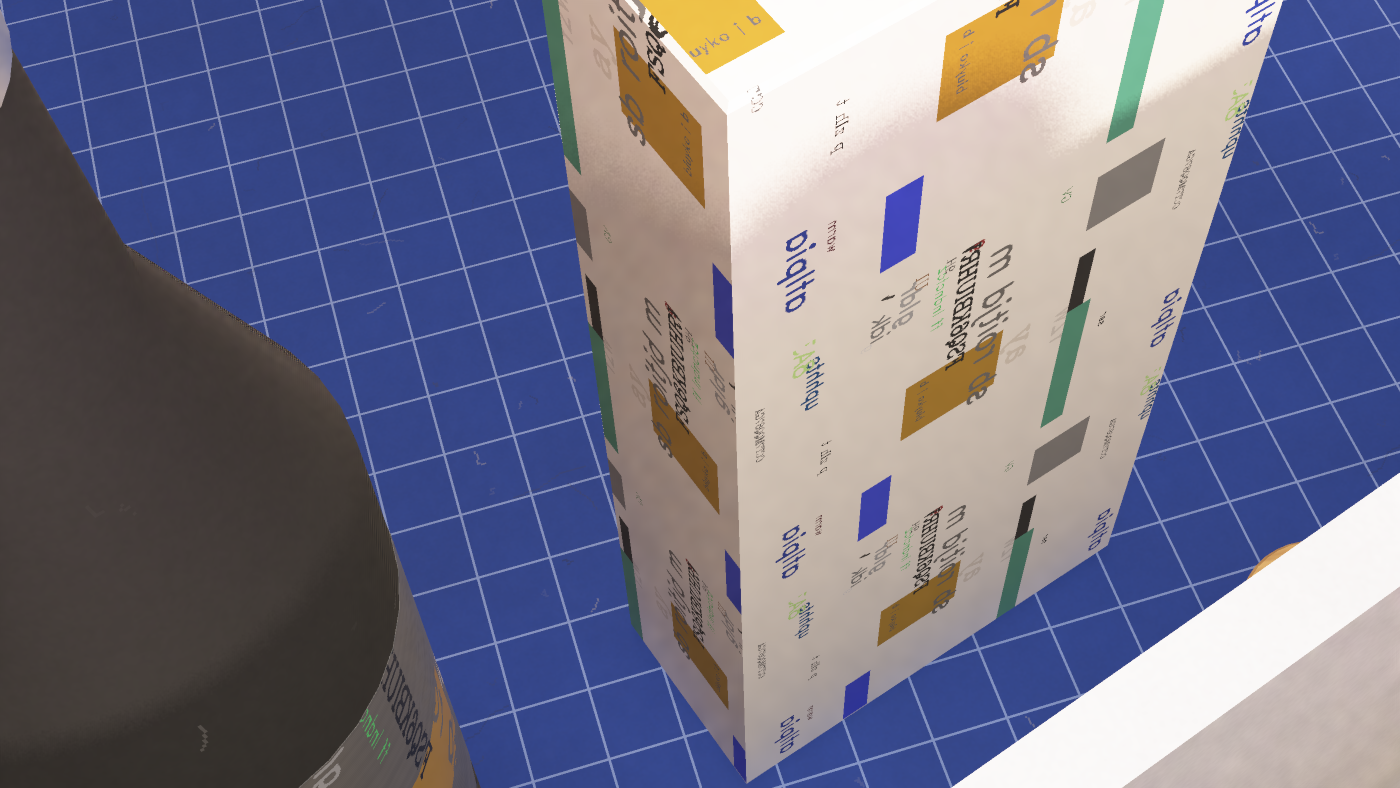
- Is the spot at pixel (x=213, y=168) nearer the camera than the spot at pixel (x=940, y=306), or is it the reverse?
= spot at pixel (x=940, y=306)
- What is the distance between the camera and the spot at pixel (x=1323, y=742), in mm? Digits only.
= 219
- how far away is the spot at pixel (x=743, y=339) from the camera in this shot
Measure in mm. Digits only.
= 225
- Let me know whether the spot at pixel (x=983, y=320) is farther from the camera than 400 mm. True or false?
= False
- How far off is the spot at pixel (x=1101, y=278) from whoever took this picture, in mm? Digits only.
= 274
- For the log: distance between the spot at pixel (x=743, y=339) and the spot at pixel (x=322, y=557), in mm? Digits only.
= 53
